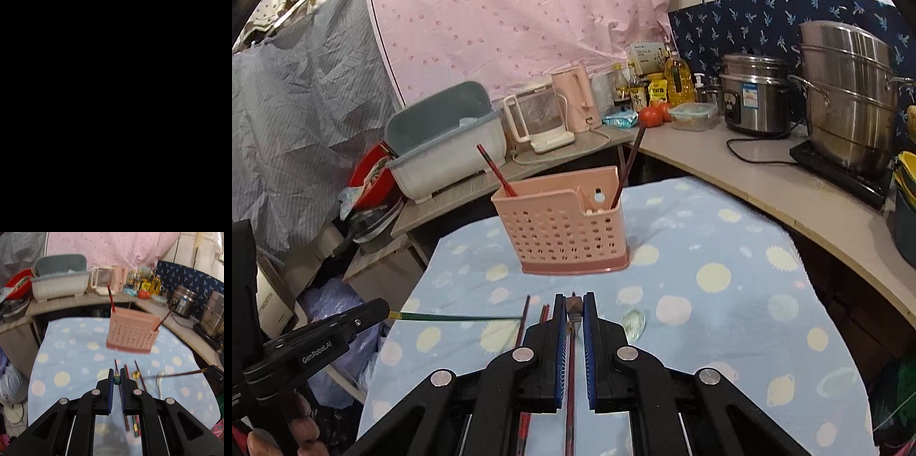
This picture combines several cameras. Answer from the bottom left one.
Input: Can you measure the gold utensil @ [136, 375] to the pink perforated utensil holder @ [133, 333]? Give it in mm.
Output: 140 mm.
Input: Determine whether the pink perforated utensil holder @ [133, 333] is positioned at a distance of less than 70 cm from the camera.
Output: Yes.
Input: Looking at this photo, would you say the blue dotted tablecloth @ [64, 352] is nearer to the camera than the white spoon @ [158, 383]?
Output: No.
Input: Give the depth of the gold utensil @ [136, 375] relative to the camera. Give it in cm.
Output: 32 cm.
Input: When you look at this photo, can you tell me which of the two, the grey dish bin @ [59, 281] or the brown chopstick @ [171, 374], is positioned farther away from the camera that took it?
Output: The grey dish bin.
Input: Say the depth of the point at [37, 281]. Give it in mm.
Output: 424 mm.
